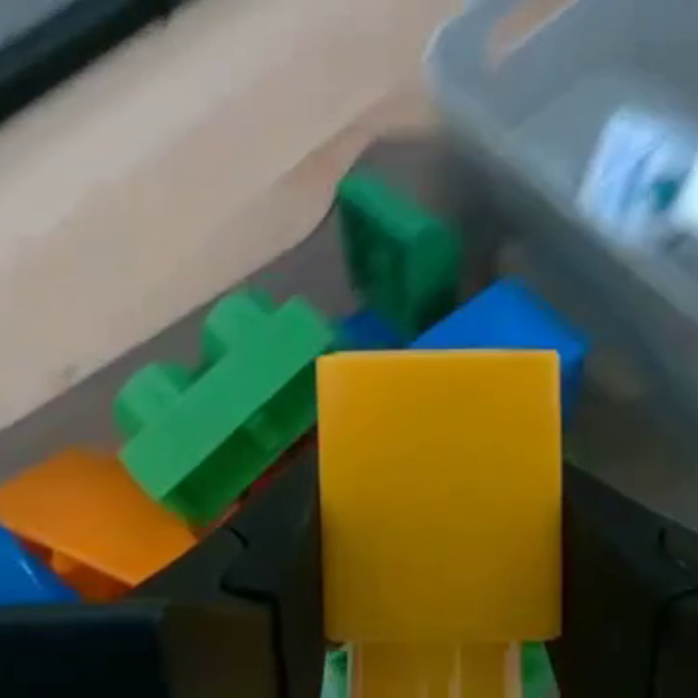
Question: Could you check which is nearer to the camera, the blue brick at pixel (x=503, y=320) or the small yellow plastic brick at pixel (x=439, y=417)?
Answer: the small yellow plastic brick

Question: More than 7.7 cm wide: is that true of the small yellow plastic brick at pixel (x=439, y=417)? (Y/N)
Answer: N

